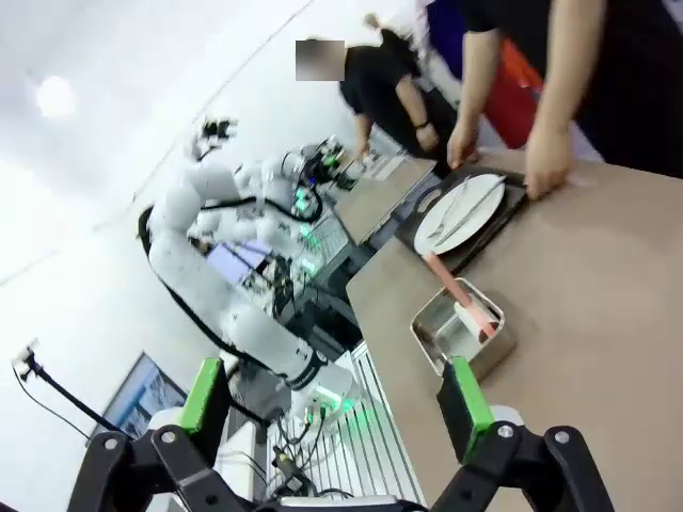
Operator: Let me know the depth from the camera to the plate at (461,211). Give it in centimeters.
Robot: 88.2cm
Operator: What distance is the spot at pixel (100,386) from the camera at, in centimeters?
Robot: 252.2cm
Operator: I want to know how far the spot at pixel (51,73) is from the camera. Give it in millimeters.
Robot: 3424mm
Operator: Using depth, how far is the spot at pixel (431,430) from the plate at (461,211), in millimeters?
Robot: 532mm
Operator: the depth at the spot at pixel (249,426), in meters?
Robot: 1.272m
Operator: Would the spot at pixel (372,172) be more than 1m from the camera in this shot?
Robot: Yes
